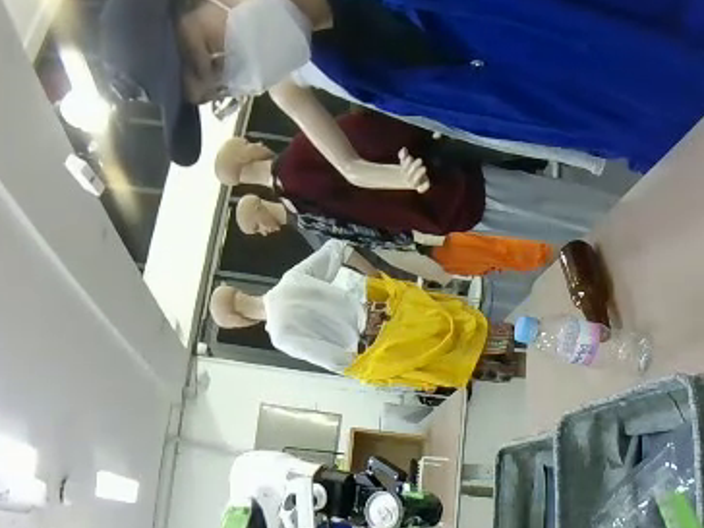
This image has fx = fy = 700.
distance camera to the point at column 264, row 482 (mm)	1068
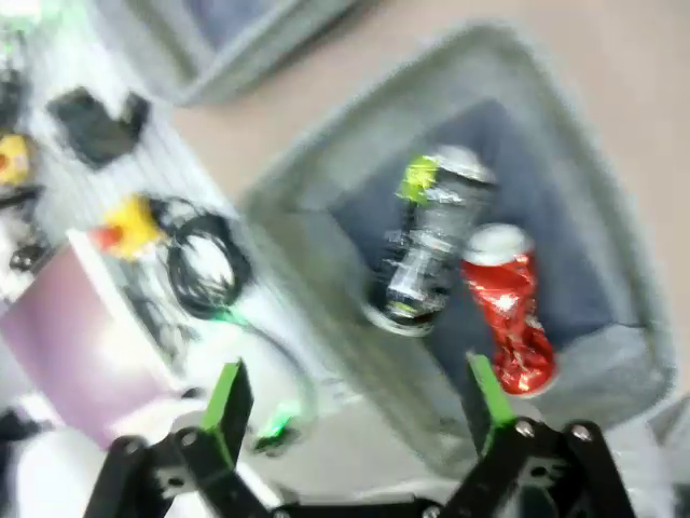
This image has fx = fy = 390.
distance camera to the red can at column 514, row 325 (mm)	263
